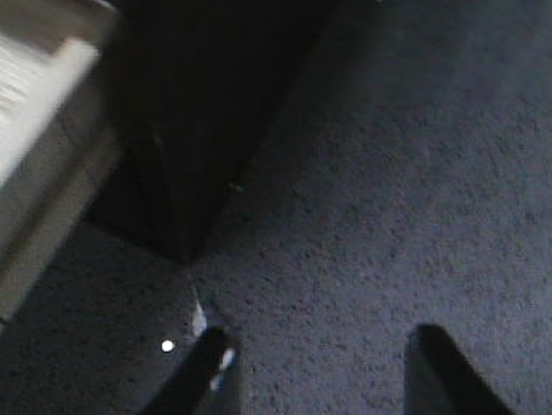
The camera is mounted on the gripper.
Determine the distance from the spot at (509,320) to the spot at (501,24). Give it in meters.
0.163 m
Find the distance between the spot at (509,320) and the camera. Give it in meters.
0.355 m
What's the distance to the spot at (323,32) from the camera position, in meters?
0.408 m
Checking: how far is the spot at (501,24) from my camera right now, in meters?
0.413 m
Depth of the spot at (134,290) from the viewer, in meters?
0.357 m
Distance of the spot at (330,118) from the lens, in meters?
0.390 m
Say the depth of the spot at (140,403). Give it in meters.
0.340 m
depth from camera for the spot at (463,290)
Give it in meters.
0.360 m
